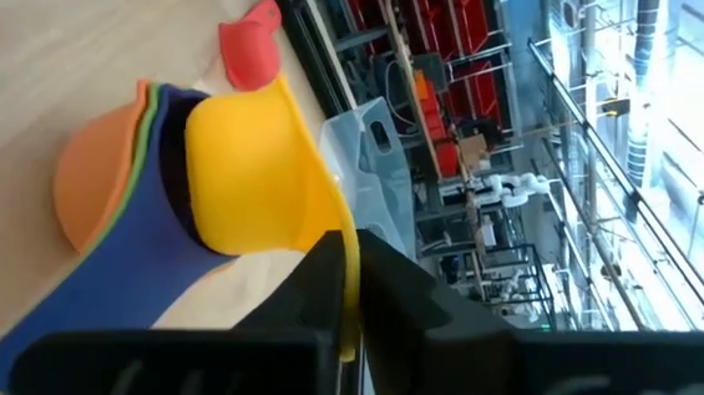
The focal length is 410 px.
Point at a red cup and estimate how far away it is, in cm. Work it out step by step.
Location: (248, 42)
Edges: (219, 44), (277, 44)
Apparent size = 277 - 219 = 58 px
Physical size: about 5.0 cm
Depth = focal length * physical size / apparent size = 410 * 5.0 / 58 = 35.3 cm
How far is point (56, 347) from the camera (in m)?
0.036
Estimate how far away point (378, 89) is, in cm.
345.7
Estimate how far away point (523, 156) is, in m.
4.495
